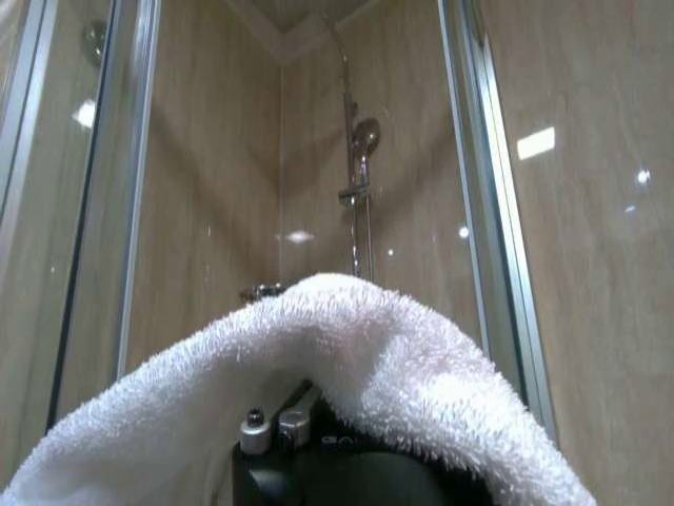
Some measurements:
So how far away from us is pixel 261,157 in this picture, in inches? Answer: 55.3
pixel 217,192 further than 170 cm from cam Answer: No.
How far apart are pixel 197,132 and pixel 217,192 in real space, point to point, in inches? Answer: 6.3
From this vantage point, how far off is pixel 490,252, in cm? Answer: 56.3
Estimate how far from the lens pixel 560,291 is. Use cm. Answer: 85.9
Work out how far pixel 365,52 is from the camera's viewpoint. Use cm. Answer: 137.7
